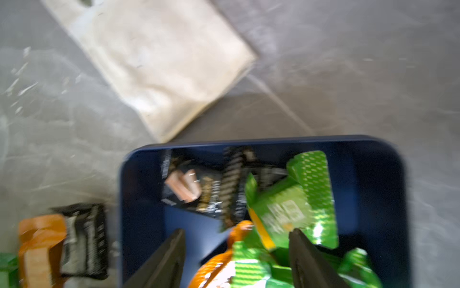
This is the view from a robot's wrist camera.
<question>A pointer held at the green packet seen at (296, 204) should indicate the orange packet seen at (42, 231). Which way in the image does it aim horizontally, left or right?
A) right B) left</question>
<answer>B</answer>
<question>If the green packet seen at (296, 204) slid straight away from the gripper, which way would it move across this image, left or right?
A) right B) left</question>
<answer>A</answer>
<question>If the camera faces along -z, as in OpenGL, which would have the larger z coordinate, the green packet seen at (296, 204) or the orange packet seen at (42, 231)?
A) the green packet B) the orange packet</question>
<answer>A</answer>
